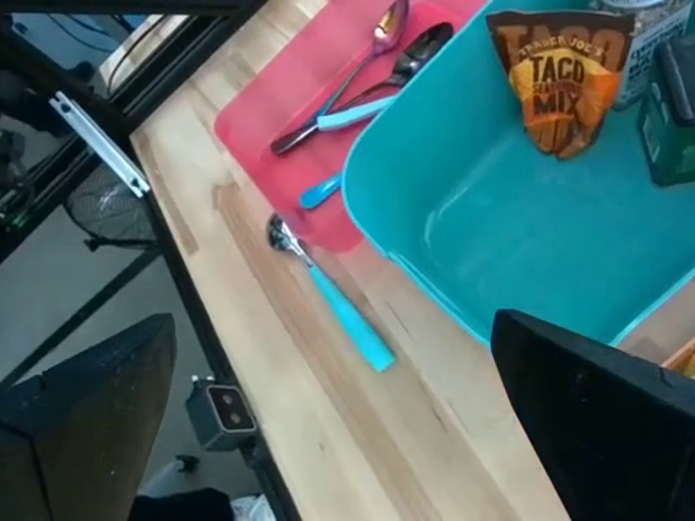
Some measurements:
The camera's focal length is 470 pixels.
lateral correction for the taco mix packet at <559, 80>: right
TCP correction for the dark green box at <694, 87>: right 8.1 inches and up 2.1 inches
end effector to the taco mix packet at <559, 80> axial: 9.2 inches
